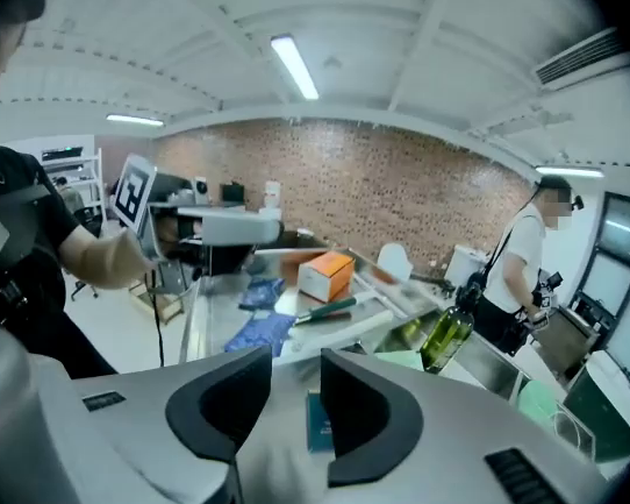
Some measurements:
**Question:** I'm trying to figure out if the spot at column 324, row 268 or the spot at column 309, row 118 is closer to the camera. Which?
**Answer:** spot at column 324, row 268

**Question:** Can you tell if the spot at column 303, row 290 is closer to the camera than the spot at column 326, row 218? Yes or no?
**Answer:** yes

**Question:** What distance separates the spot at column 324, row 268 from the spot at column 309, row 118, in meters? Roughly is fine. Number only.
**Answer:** 4.1

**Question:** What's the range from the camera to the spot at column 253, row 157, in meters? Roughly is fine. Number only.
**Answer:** 3.7

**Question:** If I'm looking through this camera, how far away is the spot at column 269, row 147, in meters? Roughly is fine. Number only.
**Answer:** 3.6

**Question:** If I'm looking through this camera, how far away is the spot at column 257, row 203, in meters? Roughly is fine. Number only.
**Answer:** 4.1

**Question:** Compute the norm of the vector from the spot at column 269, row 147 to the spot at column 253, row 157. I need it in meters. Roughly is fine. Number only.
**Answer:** 0.5

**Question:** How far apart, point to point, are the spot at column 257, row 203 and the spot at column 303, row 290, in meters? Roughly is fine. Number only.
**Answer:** 4.1

